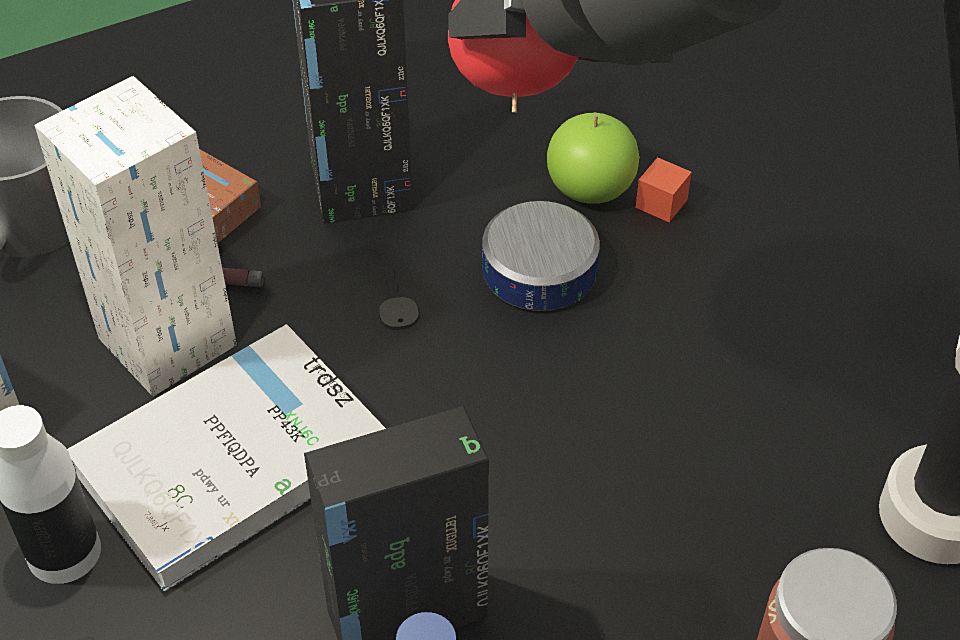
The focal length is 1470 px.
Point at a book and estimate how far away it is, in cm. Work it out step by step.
Location: (218, 454)
Endpoints: (112, 522), (338, 379)
Span in the image = sqrt((338 - 112)^2 + (522 - 379)^2) = 267 px
Actual span ≈ 17.6 cm
Depth = focal length * actual span / span in the image = 1470 * 17.6 / 267 = 96.9 cm
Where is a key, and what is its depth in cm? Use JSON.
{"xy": [397, 306], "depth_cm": 106.2}
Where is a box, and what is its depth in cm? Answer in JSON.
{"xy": [140, 231], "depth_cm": 90.7}
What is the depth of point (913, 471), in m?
0.93
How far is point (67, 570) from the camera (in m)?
0.91
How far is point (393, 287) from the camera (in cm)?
107.4
